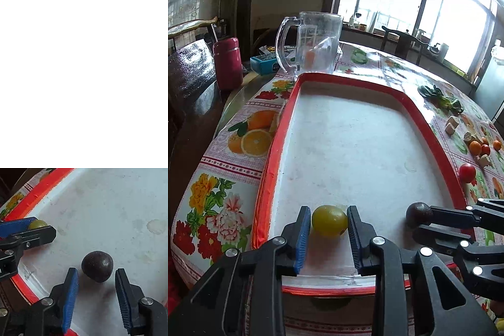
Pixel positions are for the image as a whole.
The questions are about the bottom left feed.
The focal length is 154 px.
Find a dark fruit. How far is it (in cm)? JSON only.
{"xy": [97, 266], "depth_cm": 11.8}
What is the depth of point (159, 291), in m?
0.12
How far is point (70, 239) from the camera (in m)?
0.17
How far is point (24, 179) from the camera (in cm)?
34.4
